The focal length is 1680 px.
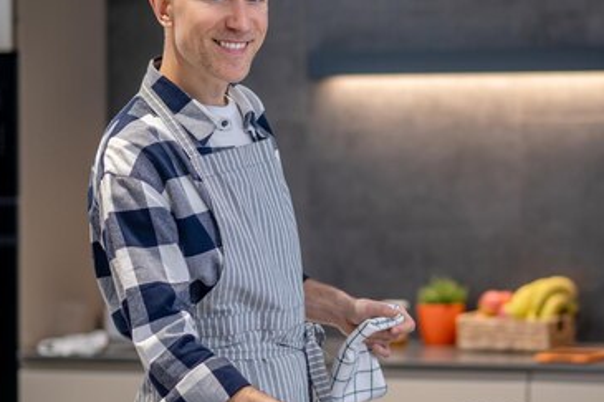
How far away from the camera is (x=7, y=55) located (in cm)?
460

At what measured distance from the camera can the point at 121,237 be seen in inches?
88.9

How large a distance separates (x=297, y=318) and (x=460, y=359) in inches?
70.3

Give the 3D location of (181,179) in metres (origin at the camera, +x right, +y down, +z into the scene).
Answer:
(-0.17, -0.03, 2.37)

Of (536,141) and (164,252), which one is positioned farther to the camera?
(536,141)

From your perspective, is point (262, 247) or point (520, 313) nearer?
point (262, 247)

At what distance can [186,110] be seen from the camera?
2.46m

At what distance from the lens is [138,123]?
7.87 ft

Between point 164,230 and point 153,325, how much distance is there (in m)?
0.15

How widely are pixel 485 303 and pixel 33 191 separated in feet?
4.19

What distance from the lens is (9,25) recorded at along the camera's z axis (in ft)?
15.0

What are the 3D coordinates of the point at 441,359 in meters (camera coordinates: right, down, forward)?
(0.36, 0.41, 4.30)

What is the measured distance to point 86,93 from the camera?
4987mm

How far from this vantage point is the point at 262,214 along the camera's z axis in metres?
2.51

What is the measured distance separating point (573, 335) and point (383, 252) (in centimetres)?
62

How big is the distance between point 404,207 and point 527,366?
33.5 inches

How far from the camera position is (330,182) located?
4947mm

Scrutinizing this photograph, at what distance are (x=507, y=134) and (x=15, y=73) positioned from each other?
138 cm

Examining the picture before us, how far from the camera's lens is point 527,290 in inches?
180

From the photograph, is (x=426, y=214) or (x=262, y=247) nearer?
(x=262, y=247)

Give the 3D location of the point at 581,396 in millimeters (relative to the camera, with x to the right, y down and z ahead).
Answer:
(693, 485, 4146)
